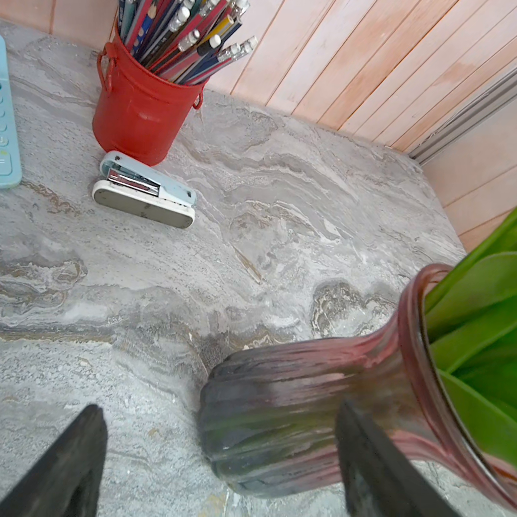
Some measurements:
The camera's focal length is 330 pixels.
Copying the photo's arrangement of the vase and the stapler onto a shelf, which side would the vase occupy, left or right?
right
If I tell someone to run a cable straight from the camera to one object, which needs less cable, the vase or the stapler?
the vase
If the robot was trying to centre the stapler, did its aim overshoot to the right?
yes
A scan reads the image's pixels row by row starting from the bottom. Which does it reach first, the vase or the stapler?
the vase
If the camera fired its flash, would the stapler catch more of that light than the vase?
no
